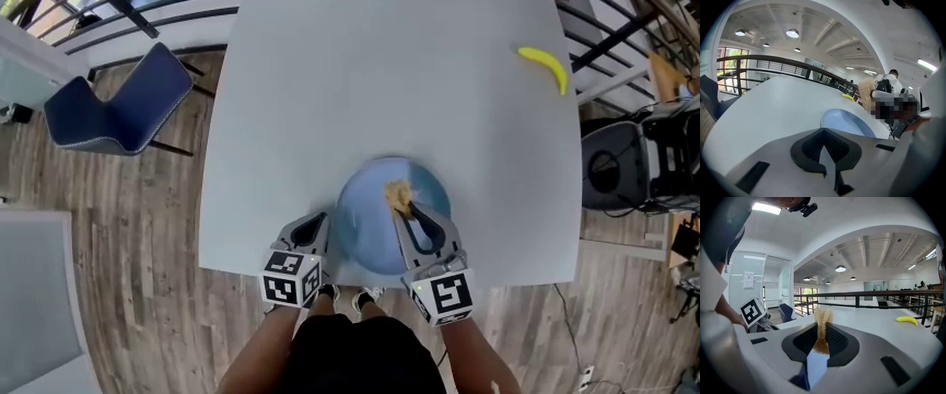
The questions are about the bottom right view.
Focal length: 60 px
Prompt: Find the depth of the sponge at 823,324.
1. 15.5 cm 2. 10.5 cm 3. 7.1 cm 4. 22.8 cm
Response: 2

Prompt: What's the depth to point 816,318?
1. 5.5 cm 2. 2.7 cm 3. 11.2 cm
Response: 3

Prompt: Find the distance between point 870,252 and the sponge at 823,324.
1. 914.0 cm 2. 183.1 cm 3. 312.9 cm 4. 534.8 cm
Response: 4

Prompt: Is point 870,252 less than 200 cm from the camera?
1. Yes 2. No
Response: 2

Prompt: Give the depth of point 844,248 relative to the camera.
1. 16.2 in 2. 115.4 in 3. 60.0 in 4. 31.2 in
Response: 2

